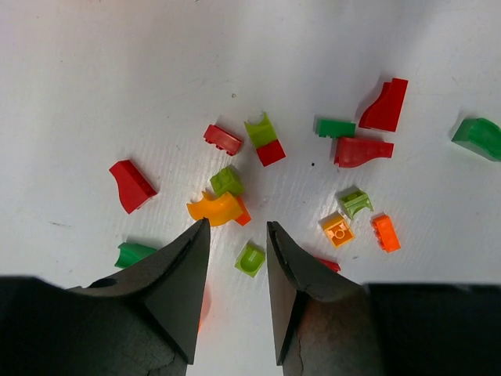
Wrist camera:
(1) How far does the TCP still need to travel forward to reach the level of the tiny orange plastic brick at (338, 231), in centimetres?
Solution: approx. 3 centimetres
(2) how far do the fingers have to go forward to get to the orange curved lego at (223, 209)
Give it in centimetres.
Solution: approx. 3 centimetres
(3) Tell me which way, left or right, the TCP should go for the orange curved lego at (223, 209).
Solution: left
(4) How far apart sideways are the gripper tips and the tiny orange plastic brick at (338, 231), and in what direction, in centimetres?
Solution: right: 7 centimetres
